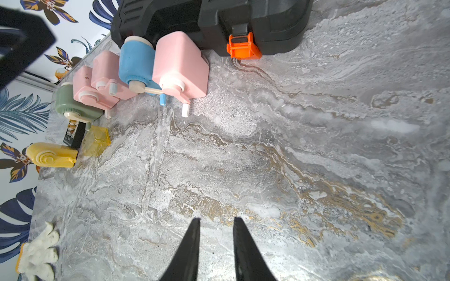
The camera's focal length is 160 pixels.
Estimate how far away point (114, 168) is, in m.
0.352
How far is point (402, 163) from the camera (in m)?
0.148
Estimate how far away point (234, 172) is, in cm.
22.3
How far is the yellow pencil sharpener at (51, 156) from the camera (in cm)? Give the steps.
Physical span ≈ 5.9 cm
Edge pixels: (50, 167), (53, 143)
Span in the image = sqrt((53 - 50)^2 + (167 - 143)^2) = 24 px
Depth = focal length * physical span / span in the image = 160 * 5.9 / 24 = 39.3 cm
